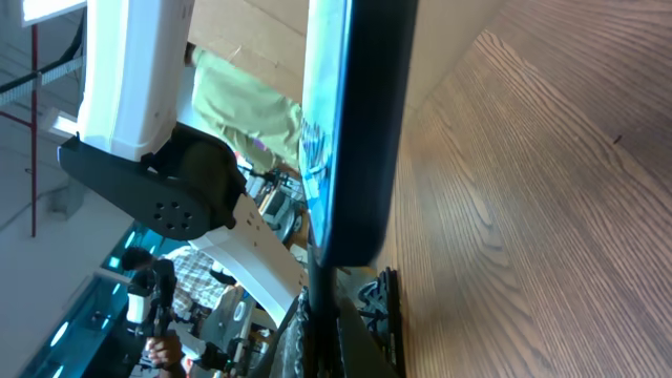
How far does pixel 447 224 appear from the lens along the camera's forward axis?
0.524m

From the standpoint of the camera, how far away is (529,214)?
398 millimetres

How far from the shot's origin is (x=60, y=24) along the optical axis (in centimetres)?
335.6

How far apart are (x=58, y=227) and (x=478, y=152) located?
5.423 meters

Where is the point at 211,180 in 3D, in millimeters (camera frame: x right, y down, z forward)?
(-127, -8, 356)

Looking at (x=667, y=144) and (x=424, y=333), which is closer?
(x=667, y=144)

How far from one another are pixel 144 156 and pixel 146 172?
0.015m

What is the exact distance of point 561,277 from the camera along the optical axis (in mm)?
332

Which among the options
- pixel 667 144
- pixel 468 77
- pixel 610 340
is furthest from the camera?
pixel 468 77

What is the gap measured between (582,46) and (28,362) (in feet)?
17.613

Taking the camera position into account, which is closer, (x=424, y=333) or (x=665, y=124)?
(x=665, y=124)

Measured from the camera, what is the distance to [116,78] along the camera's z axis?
28.3 centimetres

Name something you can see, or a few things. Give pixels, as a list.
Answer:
- connector (321, 289)

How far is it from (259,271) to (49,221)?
5.349 m

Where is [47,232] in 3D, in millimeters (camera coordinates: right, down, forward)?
(-3618, 574, 4282)

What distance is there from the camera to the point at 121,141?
12.19 inches

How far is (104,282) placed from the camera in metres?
4.452

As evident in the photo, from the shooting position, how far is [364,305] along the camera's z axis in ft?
1.962
